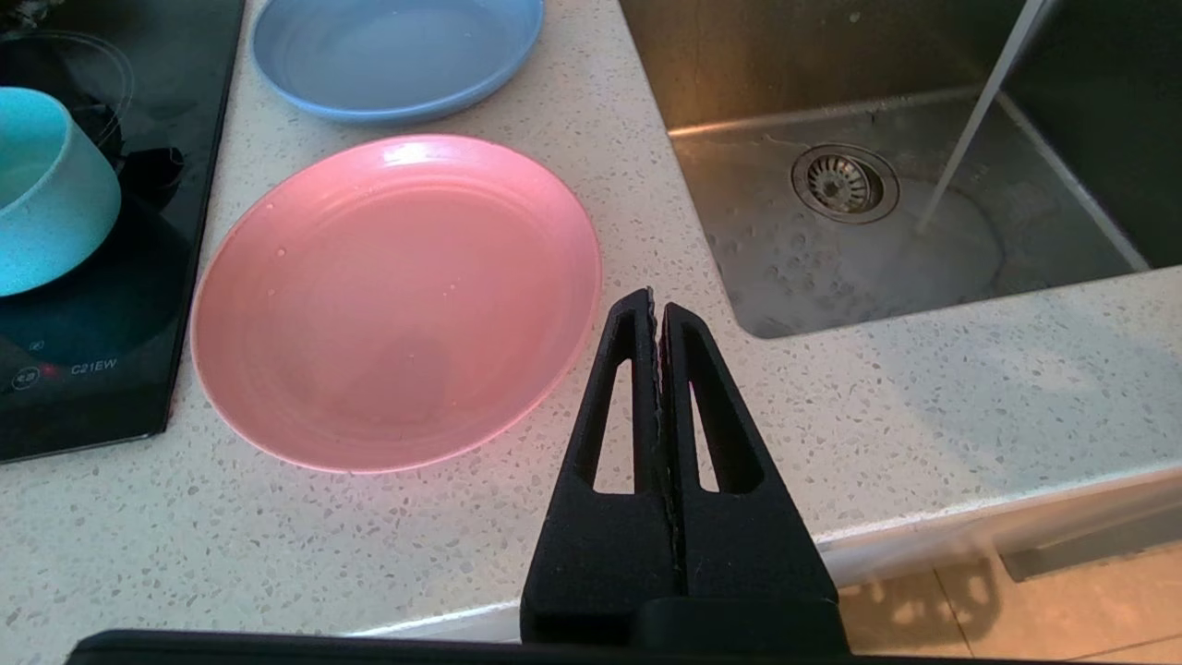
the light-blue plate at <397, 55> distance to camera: 428 mm
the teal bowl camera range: 292 mm
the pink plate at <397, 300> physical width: 197 mm
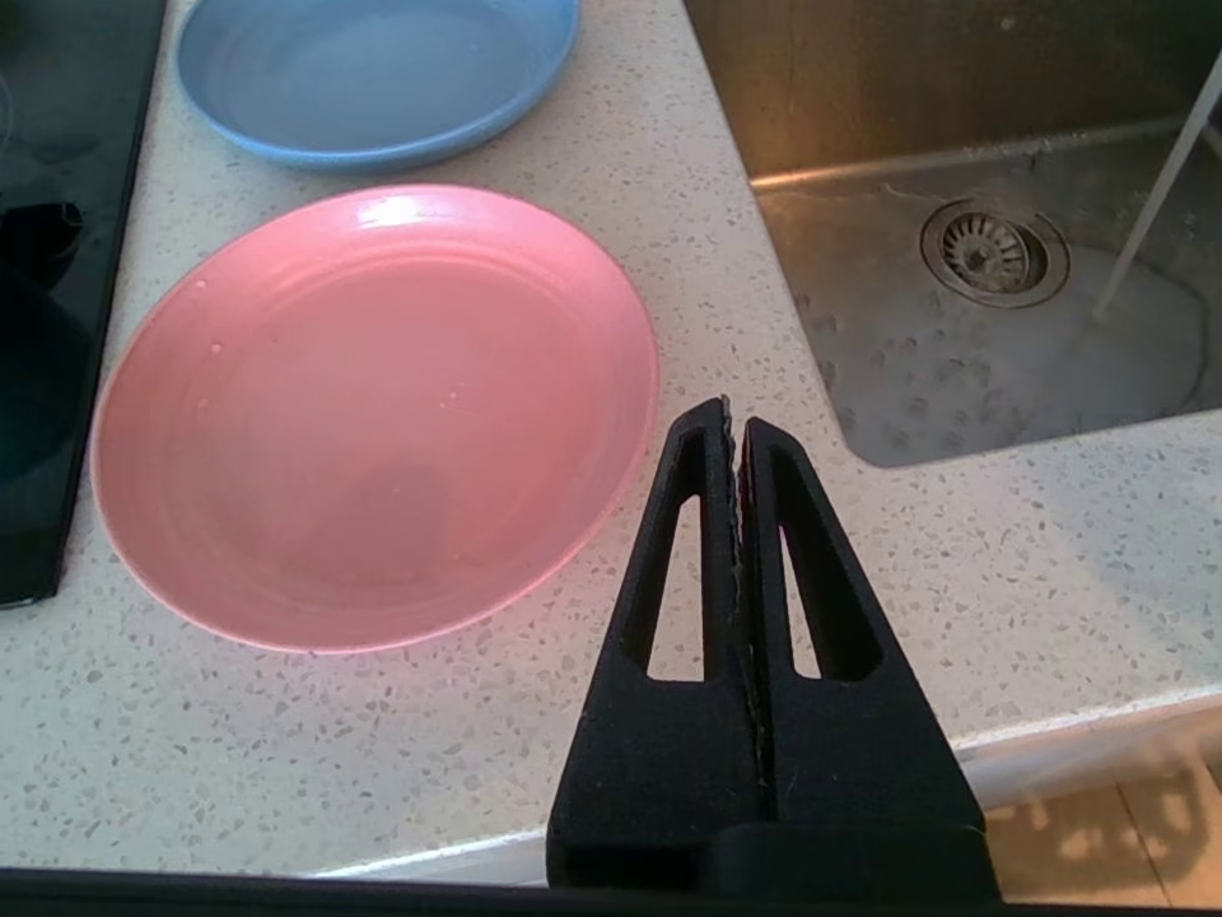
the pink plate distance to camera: 317 mm
